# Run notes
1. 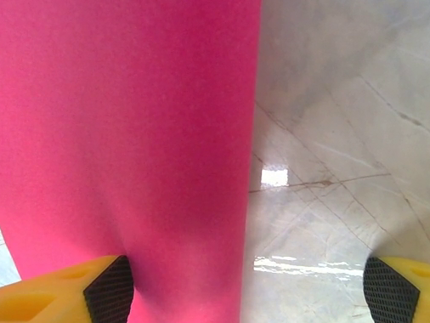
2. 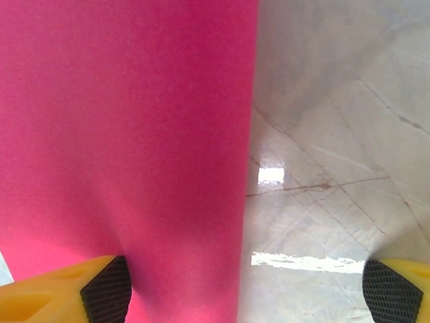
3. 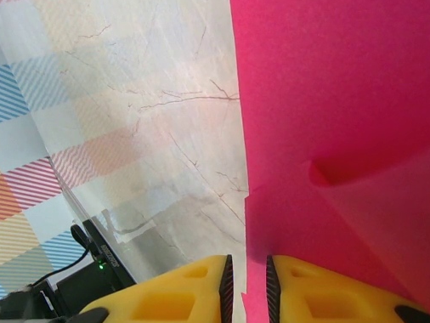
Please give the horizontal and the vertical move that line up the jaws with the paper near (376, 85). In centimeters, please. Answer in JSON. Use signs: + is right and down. {"right_cm": 1.9, "down_cm": -5.8}
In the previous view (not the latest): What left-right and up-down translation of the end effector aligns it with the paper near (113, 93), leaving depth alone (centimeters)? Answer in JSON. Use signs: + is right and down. {"right_cm": -3.0, "down_cm": -5.1}
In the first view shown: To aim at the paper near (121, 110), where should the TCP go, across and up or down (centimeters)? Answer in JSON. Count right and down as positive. {"right_cm": -3.0, "down_cm": -4.6}
